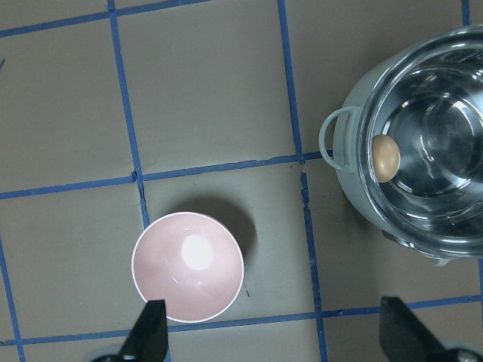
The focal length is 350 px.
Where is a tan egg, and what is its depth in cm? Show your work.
Pixel: (385, 150)
Edge pixels: (382, 134), (389, 179)
Span in the image = √((389 − 382)² + (179 − 134)²) = 46 px
Actual span ≈ 5.6 cm
Distance from the camera = focal length × actual span ÷ span in the image = 350 × 5.6 ÷ 46 = 42.6 cm
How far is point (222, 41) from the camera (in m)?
0.49
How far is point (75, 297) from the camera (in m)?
0.55
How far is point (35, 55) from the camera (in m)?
0.51
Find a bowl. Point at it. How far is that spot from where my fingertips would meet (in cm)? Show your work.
Where the fingertips would meet: at (270, 307), depth ≈ 16.0 cm
Bowl: at (186, 262), depth ≈ 52.2 cm
Forward = object depth − fingertip depth = 52.2 − 16.0 = 36.2 cm
Right of the fingertips ≈ -9.7 cm
Down from the fingertips ≈ 6.2 cm
Total distance = √(forward² + right² + down²) = √(36.2² + (-9.7)² + 6.2²) = 38.0 cm
